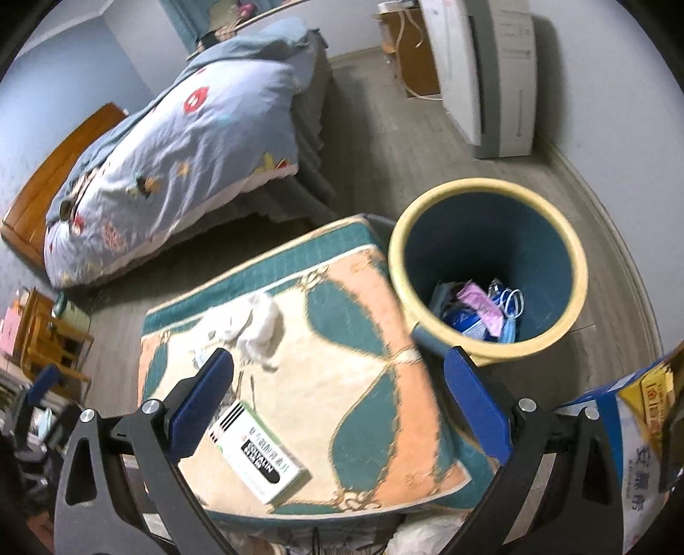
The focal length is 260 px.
Q: What distance separates the white box at (x=259, y=459) from the camera, in centimetres? Leave out the unit.
A: 24.1
Q: Roughly how far is pixel (x=176, y=132) from pixel (x=329, y=481) in the actual scene, in centimetres? Leave out the unit.
A: 69.6
Q: Let me know whether pixel (x=257, y=365) is farther from the camera than 60 cm.
A: No
Q: Pixel (x=176, y=132) or pixel (x=259, y=405): which one is farther away from the camera?
A: pixel (x=176, y=132)
Q: distance camera pixel (x=193, y=88)
Report lengths in centimetres. Leave out the unit.
A: 42.2
Q: which one closer to camera, pixel (x=299, y=214) or pixel (x=289, y=358)?
A: pixel (x=289, y=358)
Q: what depth is pixel (x=329, y=481) at
Report lengths in centimetres. Leave out the unit.
A: 22.4
